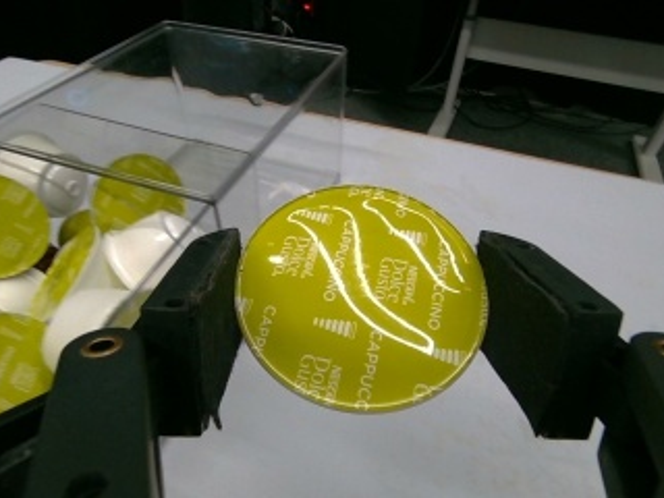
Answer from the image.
From the camera's viewpoint, the farther of the point at (550, 355) and the point at (17, 277) is the point at (17, 277).
Relative to the camera, the point at (517, 137) sits at a depth of 1.656 meters.
The distance of the point at (517, 137) from the point at (550, 355) is about 1.759 meters.
Measured from the camera, the point at (596, 364) is 0.071 meters away.
Straight-line distance, the point at (17, 277) to the point at (256, 115): 0.227 meters.
In camera coordinates, the point at (183, 57) has a depth of 0.364 meters.
